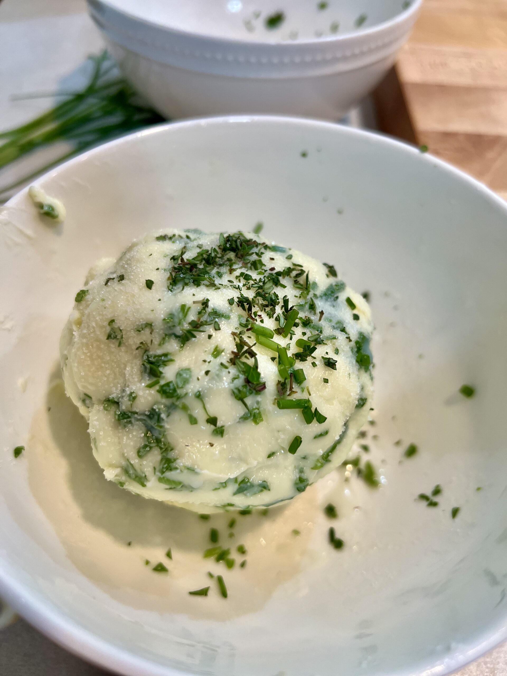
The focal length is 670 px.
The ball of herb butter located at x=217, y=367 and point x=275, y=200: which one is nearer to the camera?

ball of herb butter located at x=217, y=367

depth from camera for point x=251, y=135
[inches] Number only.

10.0

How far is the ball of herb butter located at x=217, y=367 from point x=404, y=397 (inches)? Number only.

3.5

